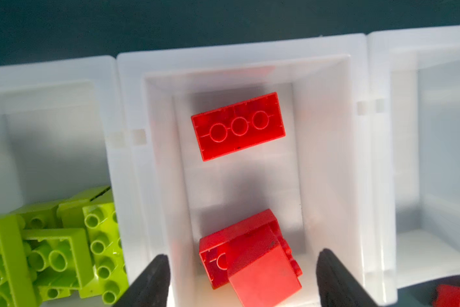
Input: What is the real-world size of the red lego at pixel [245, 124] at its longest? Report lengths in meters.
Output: 0.062
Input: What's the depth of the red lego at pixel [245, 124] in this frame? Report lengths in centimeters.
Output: 15.3
